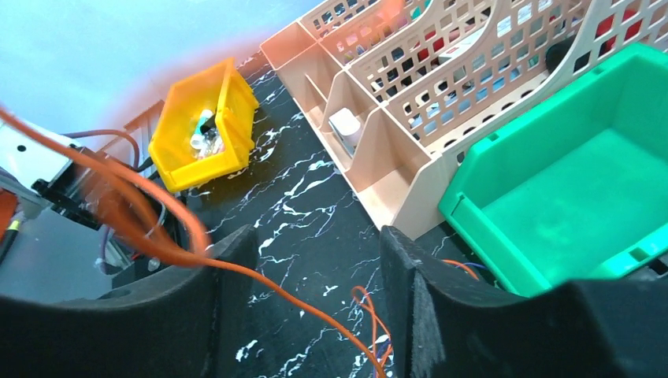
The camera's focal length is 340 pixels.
Which of pixel [262, 127] and pixel [179, 57] is at the front, depth-wise?
Pixel [262, 127].
Is pixel [329, 202] further back in the scene than pixel [276, 120]?
Nope.
Is pixel [95, 131] further away from the camera than pixel [102, 218]?
Yep.
What's the distance between pixel [276, 120] and pixel [95, 131]?
0.415 m.
Pixel [336, 106]: more than 0.49 m from the lens or not?
Nope.
Next, the distance between pixel [329, 202] and pixel [179, 57].
0.475 m.
How far apart, point to point, are pixel [336, 106] and pixel [102, 218]?
0.299 m.
